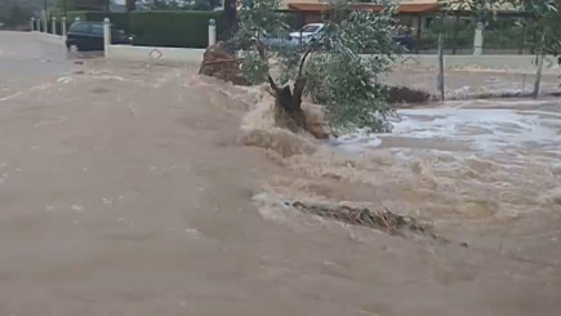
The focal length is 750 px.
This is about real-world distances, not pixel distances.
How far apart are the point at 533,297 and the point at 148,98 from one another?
32.9 feet

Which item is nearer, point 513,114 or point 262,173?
point 262,173

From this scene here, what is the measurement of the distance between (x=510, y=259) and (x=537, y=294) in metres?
0.78

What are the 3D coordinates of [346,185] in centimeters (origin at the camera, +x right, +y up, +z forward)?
(74, -30, 843)

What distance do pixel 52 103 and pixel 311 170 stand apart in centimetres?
616

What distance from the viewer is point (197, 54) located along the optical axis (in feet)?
78.9

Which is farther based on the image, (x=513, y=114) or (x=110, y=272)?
(x=513, y=114)

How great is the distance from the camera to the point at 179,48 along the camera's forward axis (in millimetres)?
25736

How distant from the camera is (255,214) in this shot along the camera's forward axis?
676 centimetres

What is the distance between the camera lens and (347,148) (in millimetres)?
10776

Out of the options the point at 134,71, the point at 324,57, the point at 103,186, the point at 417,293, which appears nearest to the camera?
the point at 417,293

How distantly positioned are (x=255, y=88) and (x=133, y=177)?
6341mm

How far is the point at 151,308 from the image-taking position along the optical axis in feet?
14.8

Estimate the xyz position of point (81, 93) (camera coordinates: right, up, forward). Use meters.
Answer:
(-3.91, 1.27, 14.56)

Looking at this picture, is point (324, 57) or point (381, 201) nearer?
point (381, 201)

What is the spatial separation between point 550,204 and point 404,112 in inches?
283

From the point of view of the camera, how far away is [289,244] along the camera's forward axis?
233 inches

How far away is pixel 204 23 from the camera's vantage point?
1031 inches

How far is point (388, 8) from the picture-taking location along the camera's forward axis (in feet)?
35.1

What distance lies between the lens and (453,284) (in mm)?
5318

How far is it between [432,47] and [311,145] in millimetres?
15534

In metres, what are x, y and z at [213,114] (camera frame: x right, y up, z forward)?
(-1.11, 0.73, 12.33)

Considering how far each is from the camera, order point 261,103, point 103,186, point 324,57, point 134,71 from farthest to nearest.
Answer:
point 134,71 → point 261,103 → point 324,57 → point 103,186
